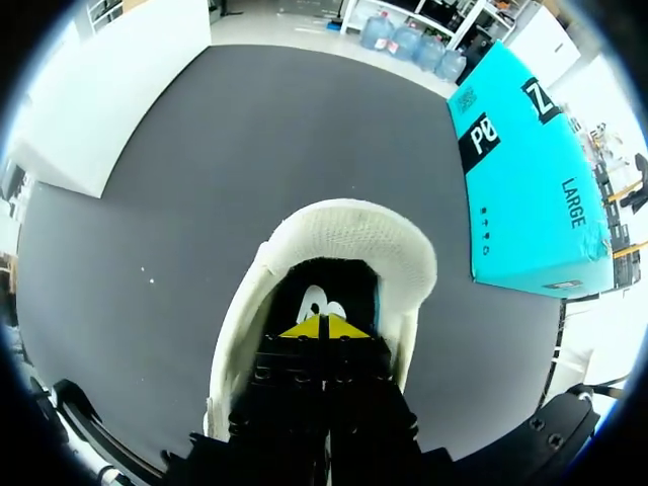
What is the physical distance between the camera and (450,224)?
7.65 inches

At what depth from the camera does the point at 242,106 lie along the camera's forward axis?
0.608 feet

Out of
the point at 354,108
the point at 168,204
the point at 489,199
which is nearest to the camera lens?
the point at 168,204

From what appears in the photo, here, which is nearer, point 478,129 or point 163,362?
point 163,362

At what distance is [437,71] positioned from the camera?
1.549 meters

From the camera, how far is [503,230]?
0.149 meters

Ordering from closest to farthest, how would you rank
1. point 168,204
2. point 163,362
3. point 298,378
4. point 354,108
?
point 298,378
point 163,362
point 168,204
point 354,108

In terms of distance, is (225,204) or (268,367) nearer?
(268,367)

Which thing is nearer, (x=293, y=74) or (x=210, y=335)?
(x=210, y=335)

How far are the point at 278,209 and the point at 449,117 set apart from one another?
0.281m

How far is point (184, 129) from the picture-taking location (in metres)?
0.168

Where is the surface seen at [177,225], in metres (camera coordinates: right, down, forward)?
(-0.123, -0.011, 0.147)

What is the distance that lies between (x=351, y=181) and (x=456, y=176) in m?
0.137

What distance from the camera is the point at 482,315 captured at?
0.178m

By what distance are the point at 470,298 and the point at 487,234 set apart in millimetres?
68

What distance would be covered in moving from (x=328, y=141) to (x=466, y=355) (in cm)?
26.1

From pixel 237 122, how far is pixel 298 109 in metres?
0.064

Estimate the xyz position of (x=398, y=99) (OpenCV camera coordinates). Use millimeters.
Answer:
(96, -185, 230)

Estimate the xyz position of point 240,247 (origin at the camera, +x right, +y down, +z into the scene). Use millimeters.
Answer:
(-64, 7, 153)

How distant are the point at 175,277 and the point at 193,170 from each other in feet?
0.313

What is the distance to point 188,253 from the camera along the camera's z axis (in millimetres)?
144

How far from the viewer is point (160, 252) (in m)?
0.138

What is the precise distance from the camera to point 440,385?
15.2cm
